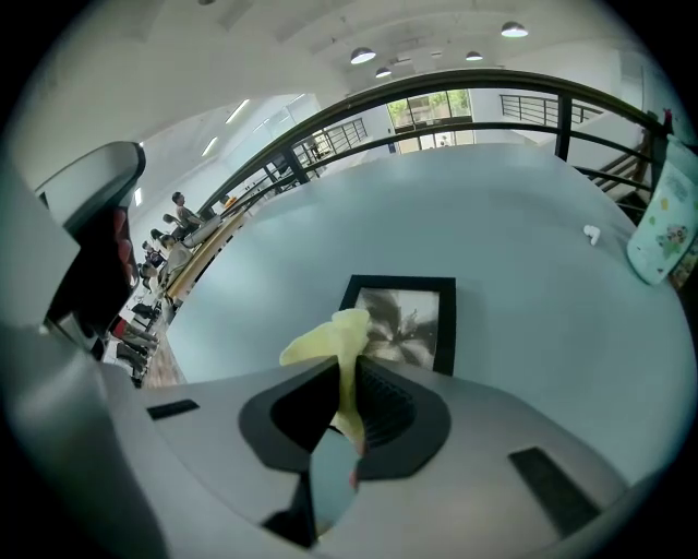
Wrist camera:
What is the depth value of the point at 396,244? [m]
It's roughly 0.219 metres from the lens.

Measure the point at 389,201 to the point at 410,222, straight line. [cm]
roughly 9.0 centimetres

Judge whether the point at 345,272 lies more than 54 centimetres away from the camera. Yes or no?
No.

